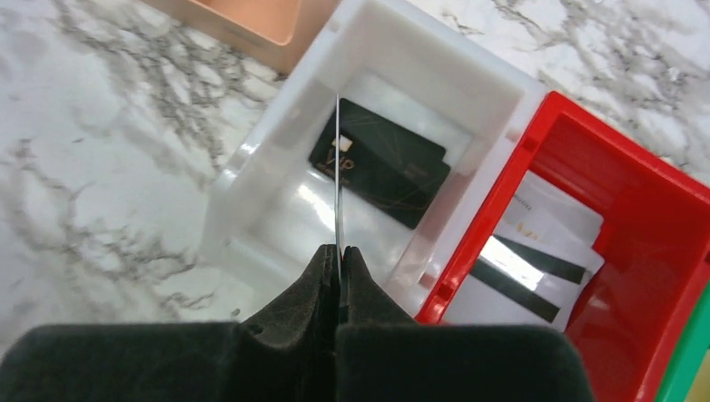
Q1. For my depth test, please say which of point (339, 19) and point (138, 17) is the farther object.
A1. point (138, 17)

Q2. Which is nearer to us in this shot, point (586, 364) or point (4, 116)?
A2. point (586, 364)

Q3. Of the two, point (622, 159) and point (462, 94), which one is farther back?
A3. point (462, 94)

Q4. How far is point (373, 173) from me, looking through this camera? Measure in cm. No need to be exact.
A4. 27

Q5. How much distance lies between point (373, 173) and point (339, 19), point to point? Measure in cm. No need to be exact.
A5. 10

